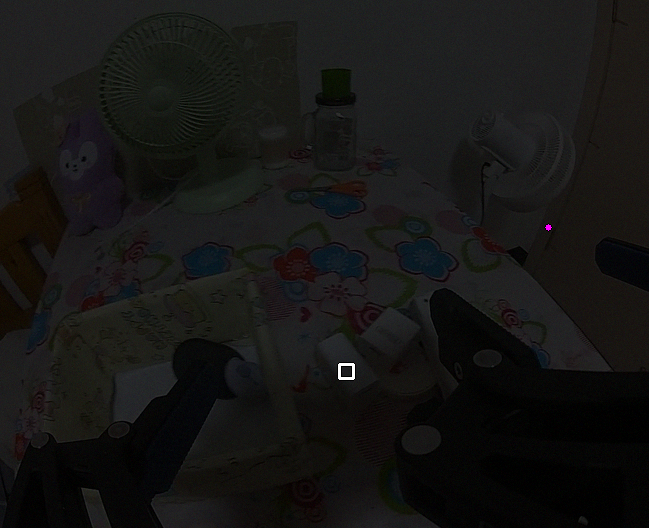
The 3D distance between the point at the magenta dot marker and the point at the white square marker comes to 1340mm.
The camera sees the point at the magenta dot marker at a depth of 1150mm.
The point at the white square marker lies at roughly 246mm from the camera.
